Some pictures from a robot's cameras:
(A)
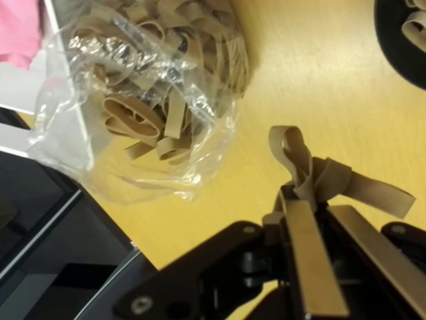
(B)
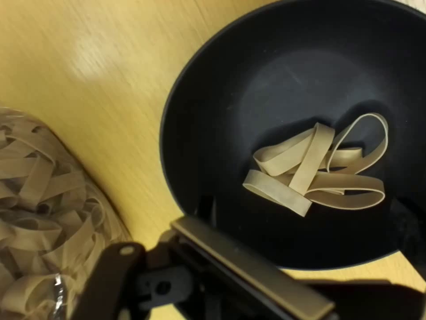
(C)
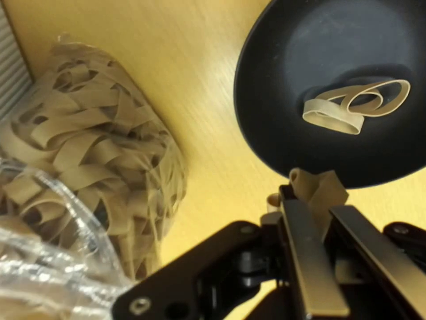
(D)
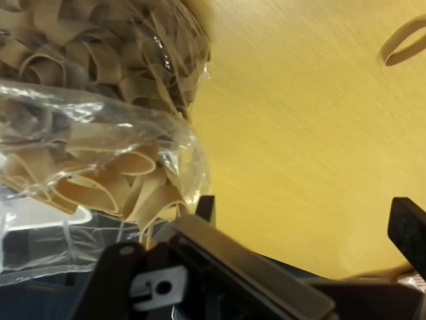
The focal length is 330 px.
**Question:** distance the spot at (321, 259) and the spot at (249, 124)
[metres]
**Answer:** Best guess: 0.58 m.

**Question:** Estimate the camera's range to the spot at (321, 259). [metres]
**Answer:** 0.85 m or so.

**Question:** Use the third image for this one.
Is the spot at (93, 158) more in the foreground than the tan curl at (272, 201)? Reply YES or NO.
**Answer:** NO.

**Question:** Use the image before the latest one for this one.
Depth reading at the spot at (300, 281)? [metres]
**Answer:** 0.08 m from the camera.

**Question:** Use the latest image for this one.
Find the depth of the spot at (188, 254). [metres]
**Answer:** 0.11 m from the camera.

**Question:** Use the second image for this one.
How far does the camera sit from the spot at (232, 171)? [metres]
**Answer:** 0.24 m or so.

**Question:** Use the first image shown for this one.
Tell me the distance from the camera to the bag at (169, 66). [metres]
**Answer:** That's 0.22 m.

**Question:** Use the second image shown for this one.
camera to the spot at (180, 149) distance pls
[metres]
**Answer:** The camera is 0.20 m from the spot at (180, 149).

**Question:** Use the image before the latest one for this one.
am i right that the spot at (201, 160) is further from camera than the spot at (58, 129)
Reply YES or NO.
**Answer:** YES.

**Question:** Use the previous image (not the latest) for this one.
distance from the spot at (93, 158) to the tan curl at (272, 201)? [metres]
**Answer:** Looks like 0.12 m.

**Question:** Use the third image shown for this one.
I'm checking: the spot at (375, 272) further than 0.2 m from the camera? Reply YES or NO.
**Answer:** NO.

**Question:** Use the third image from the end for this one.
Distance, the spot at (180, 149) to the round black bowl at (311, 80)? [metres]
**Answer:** Estimated: 0.10 m.

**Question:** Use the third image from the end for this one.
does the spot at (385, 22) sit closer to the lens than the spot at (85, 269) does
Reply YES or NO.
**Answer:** YES.

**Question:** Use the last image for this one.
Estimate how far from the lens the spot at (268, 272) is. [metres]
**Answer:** It's about 0.09 m away.

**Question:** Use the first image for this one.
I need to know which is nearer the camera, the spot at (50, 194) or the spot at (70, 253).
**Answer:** That's the spot at (50, 194).

